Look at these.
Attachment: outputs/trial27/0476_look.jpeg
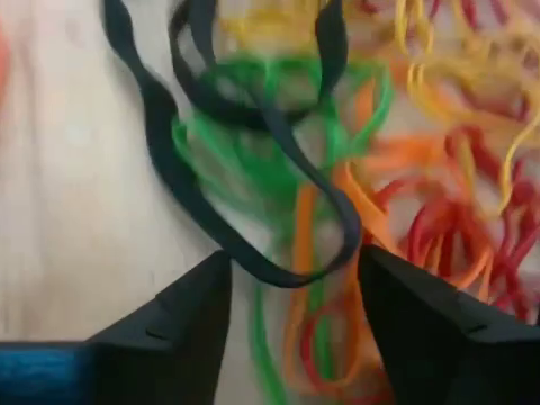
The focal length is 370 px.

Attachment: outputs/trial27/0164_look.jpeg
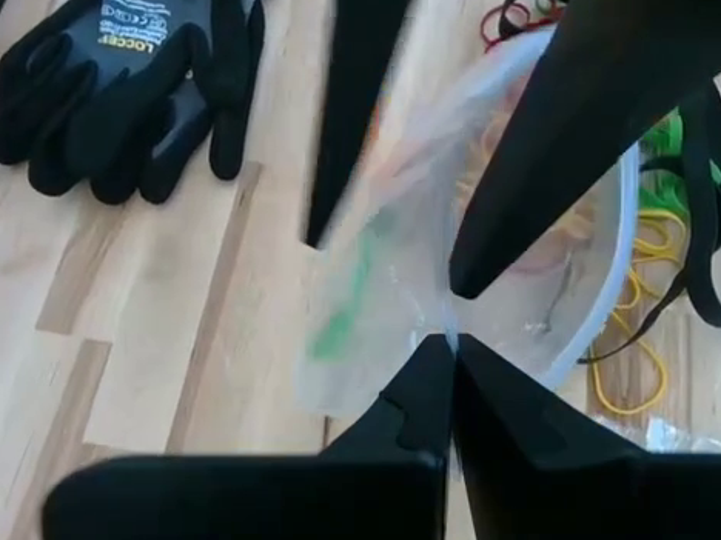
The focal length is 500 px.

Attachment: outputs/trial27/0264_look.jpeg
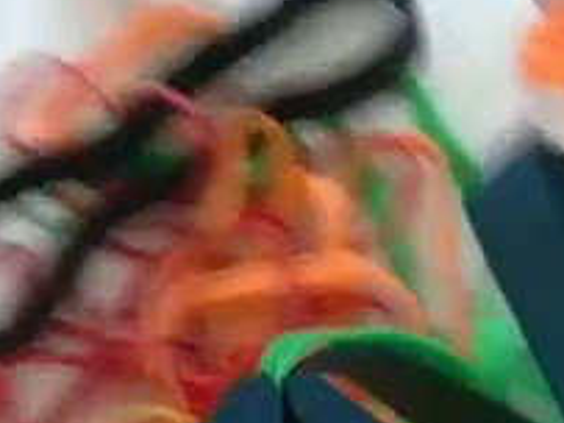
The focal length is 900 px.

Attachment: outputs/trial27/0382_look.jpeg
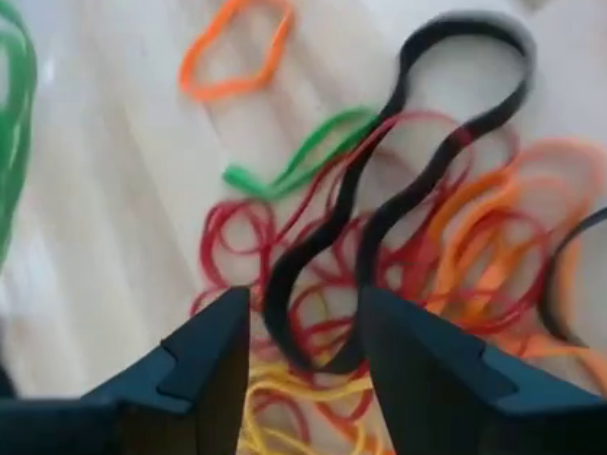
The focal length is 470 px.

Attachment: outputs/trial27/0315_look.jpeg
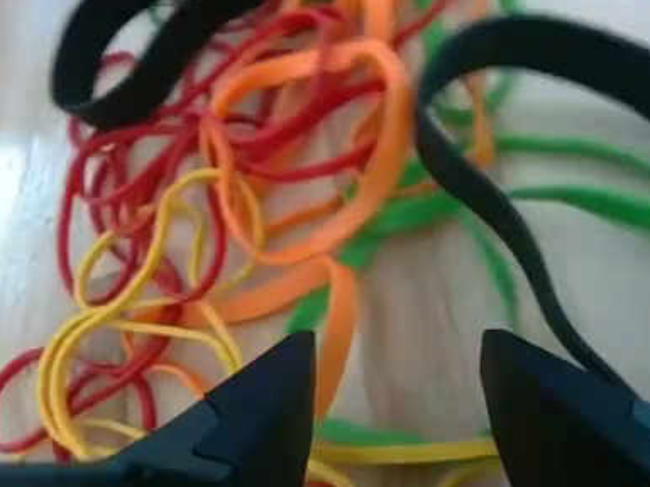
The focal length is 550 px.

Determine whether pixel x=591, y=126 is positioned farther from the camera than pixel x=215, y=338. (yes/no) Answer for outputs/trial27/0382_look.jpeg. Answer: yes
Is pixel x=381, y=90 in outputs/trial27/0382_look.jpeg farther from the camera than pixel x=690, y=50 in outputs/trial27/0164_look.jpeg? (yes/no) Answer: yes
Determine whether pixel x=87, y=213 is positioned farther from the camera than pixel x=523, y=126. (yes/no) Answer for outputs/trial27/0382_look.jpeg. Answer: yes
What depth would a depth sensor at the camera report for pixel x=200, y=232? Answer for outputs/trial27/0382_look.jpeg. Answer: approximately 223 mm
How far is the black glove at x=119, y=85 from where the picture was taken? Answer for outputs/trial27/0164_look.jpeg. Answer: approximately 306 mm
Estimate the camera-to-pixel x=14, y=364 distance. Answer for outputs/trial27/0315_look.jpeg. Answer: approximately 168 mm
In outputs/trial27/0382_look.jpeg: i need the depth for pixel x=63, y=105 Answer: approximately 270 mm
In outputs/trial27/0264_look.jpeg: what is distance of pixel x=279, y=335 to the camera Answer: approximately 192 mm
